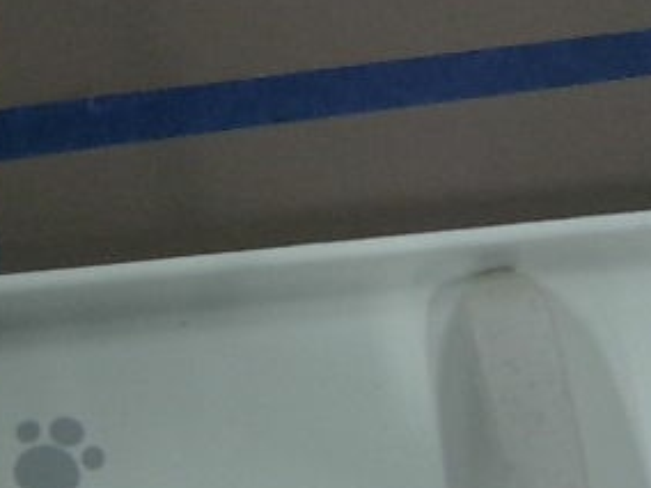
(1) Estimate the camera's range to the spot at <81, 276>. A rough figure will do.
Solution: 209 millimetres.
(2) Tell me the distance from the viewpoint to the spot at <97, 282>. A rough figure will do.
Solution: 209 millimetres.
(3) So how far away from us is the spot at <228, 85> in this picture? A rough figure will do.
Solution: 217 millimetres.
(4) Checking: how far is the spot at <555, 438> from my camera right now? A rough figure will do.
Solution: 214 millimetres.
